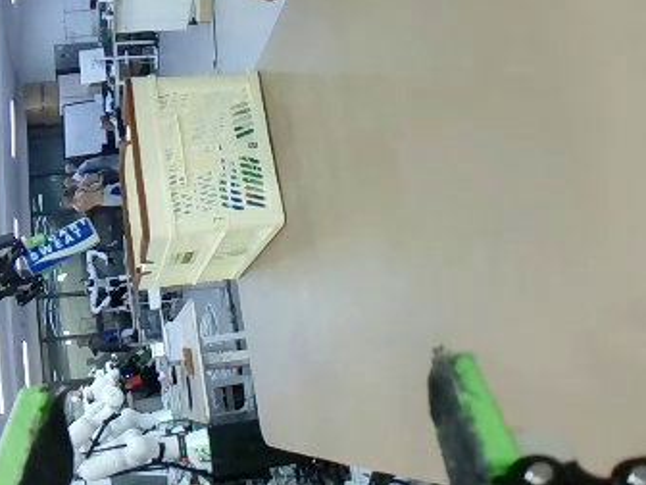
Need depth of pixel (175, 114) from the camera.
roughly 36.6 in
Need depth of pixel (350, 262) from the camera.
roughly 28.5 in
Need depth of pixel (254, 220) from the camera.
roughly 35.6 in
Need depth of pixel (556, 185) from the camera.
roughly 15.7 in
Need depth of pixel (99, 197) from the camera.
roughly 178.7 in
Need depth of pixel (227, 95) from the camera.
roughly 37.7 in
